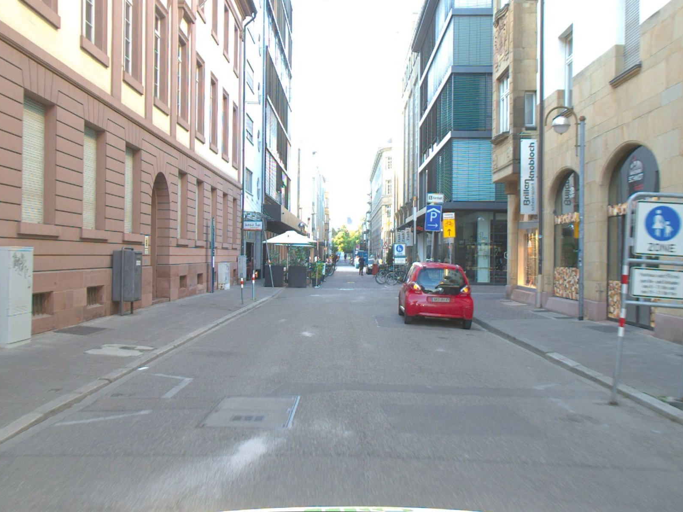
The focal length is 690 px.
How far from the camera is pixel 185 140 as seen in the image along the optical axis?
2342 cm

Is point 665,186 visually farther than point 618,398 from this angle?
Yes

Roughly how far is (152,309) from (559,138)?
11984mm

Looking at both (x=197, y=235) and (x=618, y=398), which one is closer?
(x=618, y=398)

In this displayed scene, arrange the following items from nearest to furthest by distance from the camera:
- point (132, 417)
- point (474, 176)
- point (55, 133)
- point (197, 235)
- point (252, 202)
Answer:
point (132, 417)
point (55, 133)
point (197, 235)
point (474, 176)
point (252, 202)

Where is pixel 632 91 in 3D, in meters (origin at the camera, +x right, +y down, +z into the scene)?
(5.98, -3.23, 14.31)

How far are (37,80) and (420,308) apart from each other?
9331 millimetres

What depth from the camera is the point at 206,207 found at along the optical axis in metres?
26.6

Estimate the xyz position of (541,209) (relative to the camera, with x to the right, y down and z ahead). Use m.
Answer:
(5.90, -1.31, 20.55)

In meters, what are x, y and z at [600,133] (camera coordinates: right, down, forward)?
(5.99, -2.71, 16.11)

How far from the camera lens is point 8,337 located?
10.3 metres

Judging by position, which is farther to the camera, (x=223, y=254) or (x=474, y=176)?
(x=474, y=176)

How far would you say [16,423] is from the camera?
6.39 metres

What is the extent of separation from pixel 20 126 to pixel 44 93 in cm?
120

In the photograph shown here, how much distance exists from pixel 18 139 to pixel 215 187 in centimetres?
1735

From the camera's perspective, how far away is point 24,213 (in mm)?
11913

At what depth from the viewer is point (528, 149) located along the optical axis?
2098 centimetres

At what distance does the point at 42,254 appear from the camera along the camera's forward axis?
1225 cm

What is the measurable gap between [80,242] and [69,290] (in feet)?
3.69

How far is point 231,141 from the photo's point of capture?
32770 mm

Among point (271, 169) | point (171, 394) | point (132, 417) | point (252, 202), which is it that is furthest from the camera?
point (271, 169)

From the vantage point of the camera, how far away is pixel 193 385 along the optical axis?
853 cm

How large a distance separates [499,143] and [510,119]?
1.47 metres
